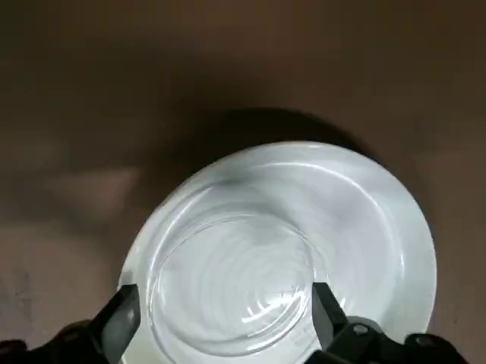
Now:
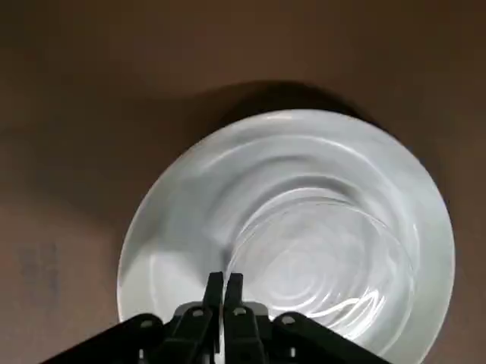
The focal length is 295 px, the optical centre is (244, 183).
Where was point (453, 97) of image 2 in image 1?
[423, 120]
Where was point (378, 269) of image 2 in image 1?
[351, 287]
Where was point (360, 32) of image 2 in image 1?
[331, 59]
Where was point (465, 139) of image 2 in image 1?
[434, 161]
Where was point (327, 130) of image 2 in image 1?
[299, 159]
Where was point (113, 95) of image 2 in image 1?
[83, 128]
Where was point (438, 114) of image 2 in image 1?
[408, 137]
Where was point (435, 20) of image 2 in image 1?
[404, 46]
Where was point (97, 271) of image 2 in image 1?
[73, 300]
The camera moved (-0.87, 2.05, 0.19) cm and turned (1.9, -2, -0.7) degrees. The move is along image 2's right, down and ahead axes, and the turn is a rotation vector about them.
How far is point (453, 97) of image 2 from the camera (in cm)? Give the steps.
Same point in image 1: (423, 120)
Lens distortion: small
With the camera's turn undone = (423, 120) rotated by (-1.9, 2, 0.7) degrees = (437, 131)
Disparity in y = 131 - 97 = 34 px
Pixels from centre = 131 - 183 = -52 px
Depth = (focal length × move down - pixels from centre × move ahead) / disparity = (295 × 2.05 - (-52) × 0.19) / 34 = (604.75 - (-9.88)) / 34 = 614.63 / 34 = 18.1 cm
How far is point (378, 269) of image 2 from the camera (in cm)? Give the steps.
Same point in image 1: (351, 287)
Lens distortion: small
With the camera's turn undone = (351, 287) rotated by (-1.9, 2, 0.7) degrees = (363, 301)
Disparity in y = 301 - 269 = 32 px
Pixels from centre = 301 - 183 = 118 px
Depth = (focal length × move down - pixels from centre × move ahead) / disparity = (295 × 2.05 - 118 × 0.19) / 32 = (604.75 - 22.42) / 32 = 582.33 / 32 = 18.2 cm
